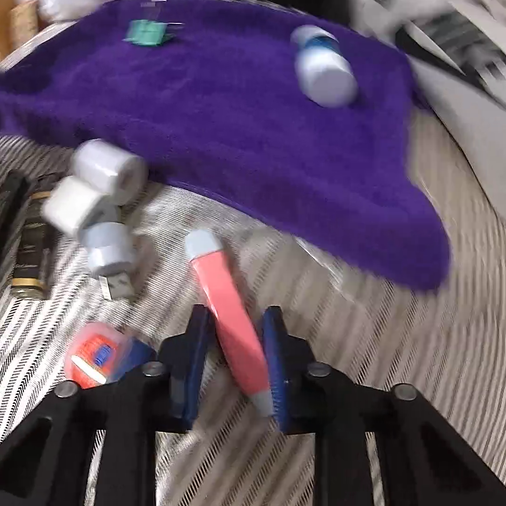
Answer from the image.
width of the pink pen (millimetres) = 14
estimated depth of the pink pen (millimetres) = 114
